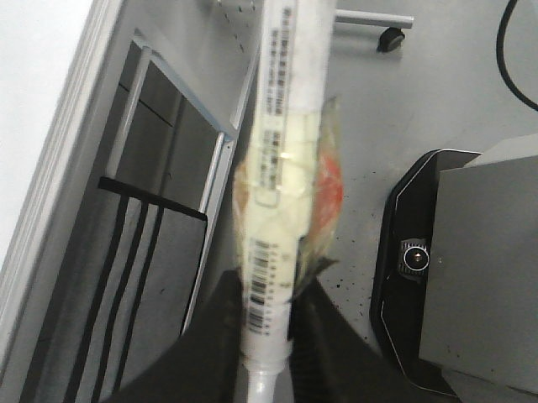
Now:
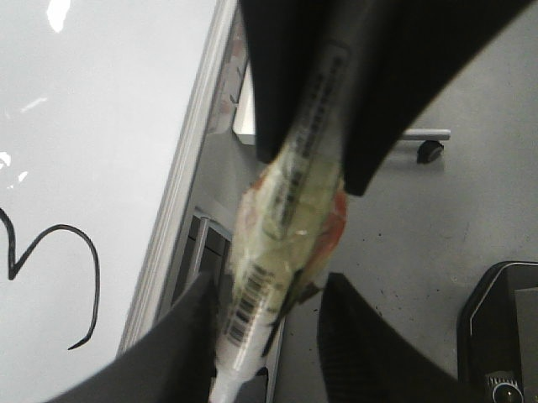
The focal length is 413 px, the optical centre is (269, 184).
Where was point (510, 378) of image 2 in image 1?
[421, 243]
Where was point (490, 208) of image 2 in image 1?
[436, 101]
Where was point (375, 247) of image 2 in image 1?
hidden
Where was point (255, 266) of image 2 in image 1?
moved
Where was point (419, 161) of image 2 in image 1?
[378, 49]
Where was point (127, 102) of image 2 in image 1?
out of view
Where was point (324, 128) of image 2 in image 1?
moved
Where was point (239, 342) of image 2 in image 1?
moved
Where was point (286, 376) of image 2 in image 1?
[229, 239]
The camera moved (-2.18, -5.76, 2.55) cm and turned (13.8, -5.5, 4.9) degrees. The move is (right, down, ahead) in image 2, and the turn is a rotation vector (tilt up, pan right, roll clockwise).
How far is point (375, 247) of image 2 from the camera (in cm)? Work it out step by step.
In image 1: hidden, so can't triangulate
Estimated depth ≈ 109.1 cm
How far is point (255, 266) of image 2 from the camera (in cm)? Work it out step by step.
In image 1: it moved, so can't triangulate
Estimated depth ≈ 9.7 cm
